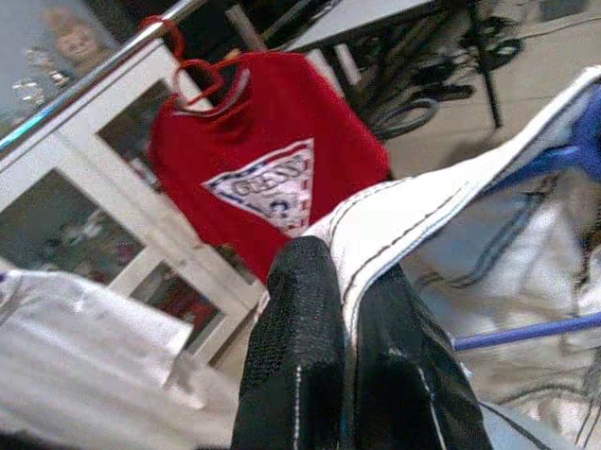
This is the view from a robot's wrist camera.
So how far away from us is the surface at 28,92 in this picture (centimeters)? 109.6cm.
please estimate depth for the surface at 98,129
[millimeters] 946mm.
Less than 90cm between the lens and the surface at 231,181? Yes.
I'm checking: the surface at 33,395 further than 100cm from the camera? No.
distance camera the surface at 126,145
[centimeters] 103.0cm.
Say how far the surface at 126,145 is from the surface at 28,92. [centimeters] 36.1cm.
